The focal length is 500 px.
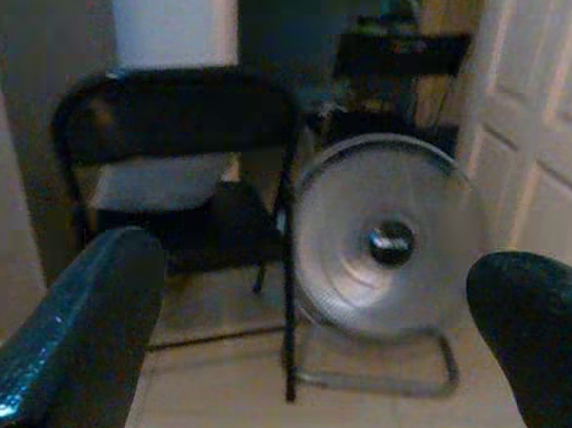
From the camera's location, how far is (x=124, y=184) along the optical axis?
91.1 cm

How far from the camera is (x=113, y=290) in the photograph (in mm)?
78

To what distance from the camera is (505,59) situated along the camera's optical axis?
3.989 feet

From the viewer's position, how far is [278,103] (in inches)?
32.70

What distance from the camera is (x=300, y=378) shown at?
3.565 feet

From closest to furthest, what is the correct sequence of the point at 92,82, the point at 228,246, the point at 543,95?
the point at 92,82 → the point at 228,246 → the point at 543,95

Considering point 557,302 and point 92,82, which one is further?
point 92,82

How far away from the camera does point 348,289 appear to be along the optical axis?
1005mm

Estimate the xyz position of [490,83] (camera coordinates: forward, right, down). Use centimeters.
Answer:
(128.2, 52.3, -33.3)

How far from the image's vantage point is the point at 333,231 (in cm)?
100.9

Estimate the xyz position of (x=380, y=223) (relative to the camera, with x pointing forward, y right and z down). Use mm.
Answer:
(999, 189, 19)

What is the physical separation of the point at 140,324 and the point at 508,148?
1239 mm

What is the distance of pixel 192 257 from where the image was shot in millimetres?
882

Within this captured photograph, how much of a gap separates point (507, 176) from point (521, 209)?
9.9cm

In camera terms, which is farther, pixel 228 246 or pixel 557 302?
pixel 228 246

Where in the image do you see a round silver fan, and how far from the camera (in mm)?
[386, 242], 979 mm

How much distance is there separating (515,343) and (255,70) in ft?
2.472
